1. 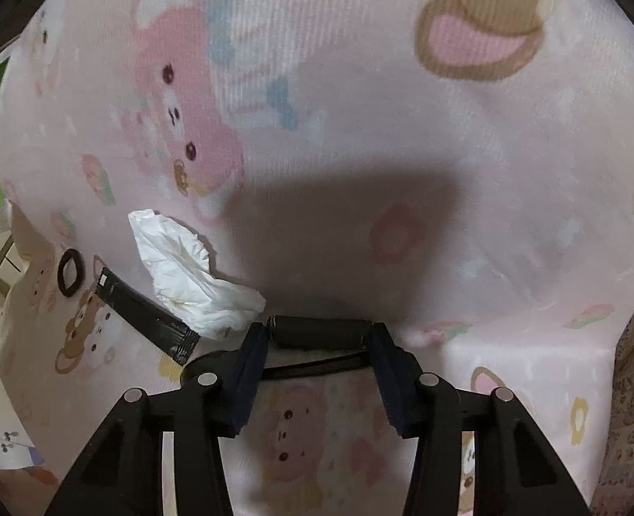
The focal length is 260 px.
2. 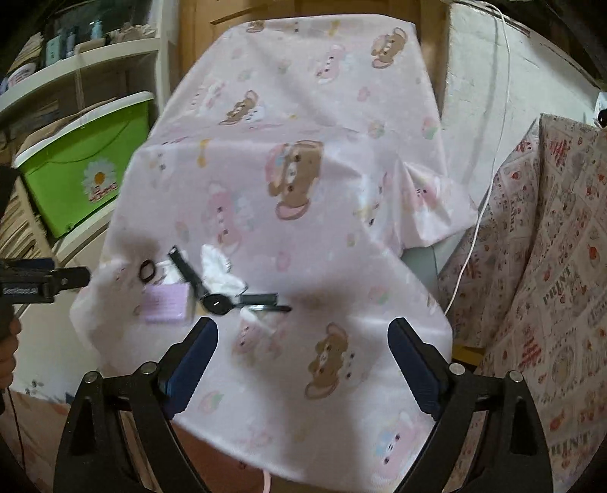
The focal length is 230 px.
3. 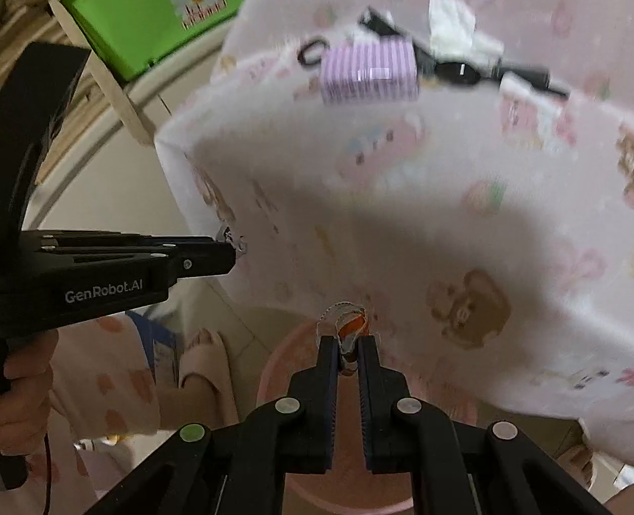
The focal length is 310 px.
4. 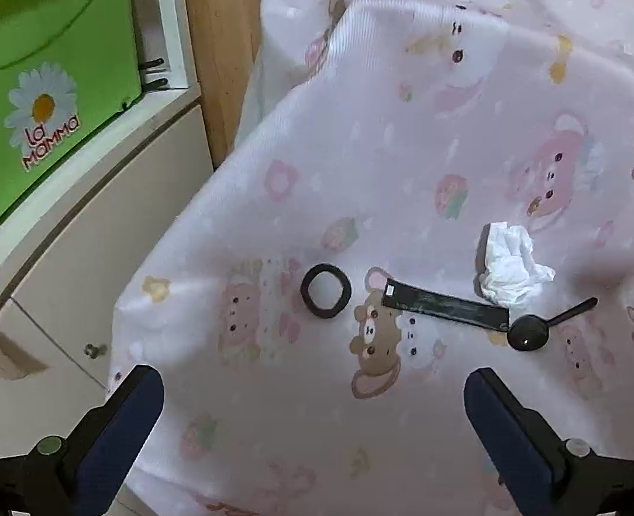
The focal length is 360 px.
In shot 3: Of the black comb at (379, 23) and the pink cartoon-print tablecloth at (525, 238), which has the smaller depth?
The pink cartoon-print tablecloth is nearer the lens.
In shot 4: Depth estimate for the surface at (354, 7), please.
I'd estimate 15.3 cm.
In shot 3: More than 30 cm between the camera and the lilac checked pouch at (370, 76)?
no
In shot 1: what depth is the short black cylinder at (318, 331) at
The camera is 11.7 cm from the short black cylinder at (318, 331).
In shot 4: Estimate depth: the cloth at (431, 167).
I'd say 21.2 cm.
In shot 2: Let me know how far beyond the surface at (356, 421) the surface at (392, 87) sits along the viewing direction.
The gap is 8.0 cm.
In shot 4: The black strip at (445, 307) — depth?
Maybe 24.9 cm.
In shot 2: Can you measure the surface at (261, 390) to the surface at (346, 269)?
It's about 15.4 cm.
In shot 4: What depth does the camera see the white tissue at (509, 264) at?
The white tissue at (509, 264) sits about 23.6 cm away.
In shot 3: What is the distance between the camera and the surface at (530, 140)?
It's roughly 15.1 cm from the lens.
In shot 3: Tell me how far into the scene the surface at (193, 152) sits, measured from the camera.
That's 25.0 cm.
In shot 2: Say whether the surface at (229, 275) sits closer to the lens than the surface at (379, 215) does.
no
